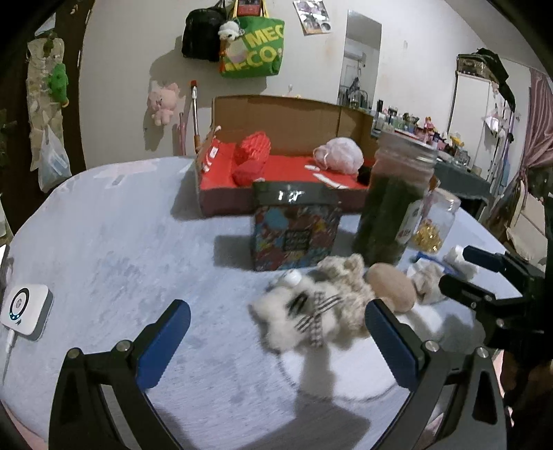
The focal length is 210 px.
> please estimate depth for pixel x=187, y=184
In this image, the depth of pixel x=187, y=184 is roughly 11.7 inches.
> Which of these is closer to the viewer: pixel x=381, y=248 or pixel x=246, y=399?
In the comparison between pixel x=381, y=248 and pixel x=246, y=399, the closer to the camera is pixel x=246, y=399.
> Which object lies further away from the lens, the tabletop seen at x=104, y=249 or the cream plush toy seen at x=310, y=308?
Comparing the tabletop seen at x=104, y=249 with the cream plush toy seen at x=310, y=308, the object at greater depth is the tabletop.
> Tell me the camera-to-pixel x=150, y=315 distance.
Looking through the camera, pixel x=150, y=315 is about 4.9 inches away.
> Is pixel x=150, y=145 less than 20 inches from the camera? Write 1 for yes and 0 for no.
0
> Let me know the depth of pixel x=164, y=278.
Seen from the camera, pixel x=164, y=278 lies at a depth of 6.1 inches.
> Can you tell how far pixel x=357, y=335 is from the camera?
The distance between the lens and pixel x=357, y=335 is 5.2 inches.
